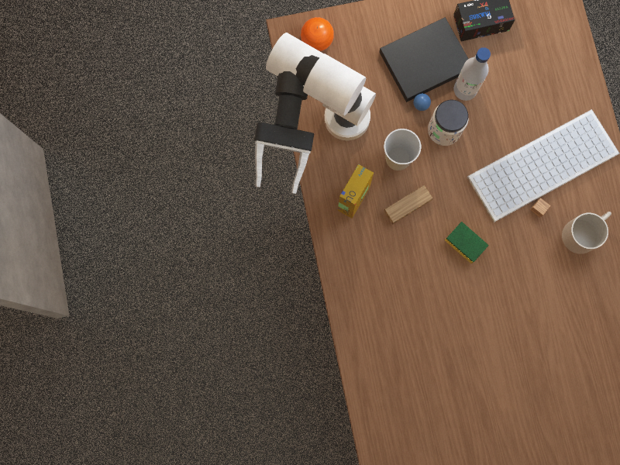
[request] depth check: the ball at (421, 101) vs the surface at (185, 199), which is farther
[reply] The surface at (185, 199)
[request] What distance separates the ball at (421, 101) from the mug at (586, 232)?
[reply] Approx. 0.51 m
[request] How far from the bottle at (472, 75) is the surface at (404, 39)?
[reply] Approx. 0.24 m
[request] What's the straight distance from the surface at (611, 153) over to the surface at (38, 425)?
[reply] Approx. 2.08 m
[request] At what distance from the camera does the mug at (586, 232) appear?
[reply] Approx. 2.01 m
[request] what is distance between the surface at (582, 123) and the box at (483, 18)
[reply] Approx. 0.36 m
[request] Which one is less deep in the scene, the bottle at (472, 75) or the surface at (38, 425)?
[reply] The bottle at (472, 75)
